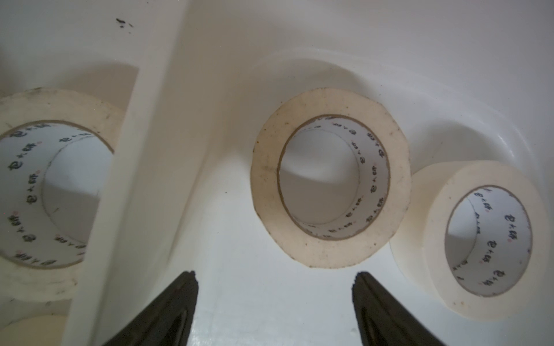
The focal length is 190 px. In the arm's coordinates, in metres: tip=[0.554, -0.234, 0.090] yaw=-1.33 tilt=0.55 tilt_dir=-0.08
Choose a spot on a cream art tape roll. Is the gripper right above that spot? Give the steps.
Cream art tape roll: at (482, 275)
Where the gripper would land: (261, 242)
Offset right in the image: about 0.186 m
Offset up in the image: about -0.030 m
Image right, in the arm's axes = (cos(yaw), sin(yaw)) = (cos(-1.33), sin(-1.33)) = (0.238, -0.971)
Image up, in the arm's axes = (-sin(yaw), cos(yaw)) = (0.971, 0.238)
Move = offset right * image right + offset up * image up = 0.186 * (0.238, -0.971) + (-0.030) * (0.971, 0.238) = (0.015, -0.188) m
Goal = tip + move = (0.554, -0.234) + (0.015, -0.188) = (0.569, -0.422) m
Distance to move = sqrt(0.015^2 + (-0.188)^2) = 0.189 m
Lined up (within 0.02 m)? 0.189 >= 0.02, so no
